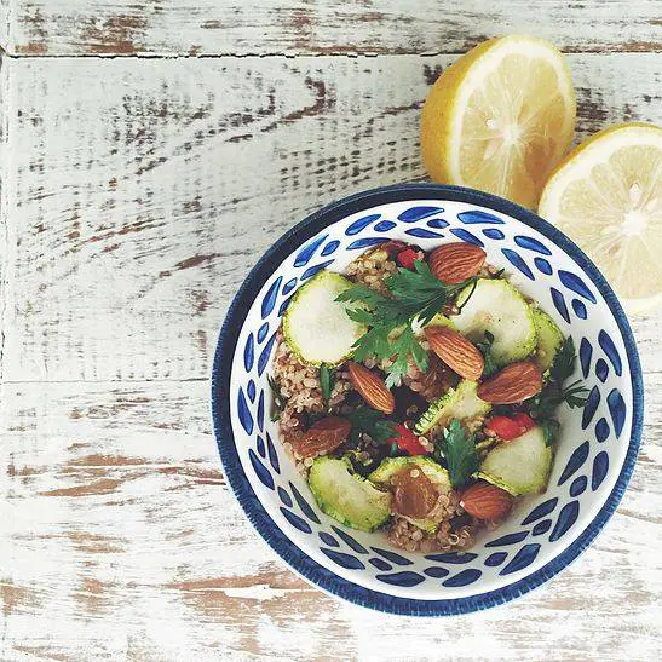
In reality, the whole almond near column 512, row 384 is 13 mm wide.
Measured end to end, the halved lemon near column 614, row 208 is approximately 69 mm.
The 3D distance between the blue and white ceramic bowl near column 575, row 453 and the zucchini slice with green skin near column 321, row 321 comes to 104 mm.
The width across the blue and white ceramic bowl works out to 151 mm.
Measured in 3D, the distance from the fresh herb sprig near column 398, row 317 to the whole almond near column 512, row 384 is 49 mm.
In reality, the zucchini slice with green skin near column 321, row 321 is 34 mm wide.
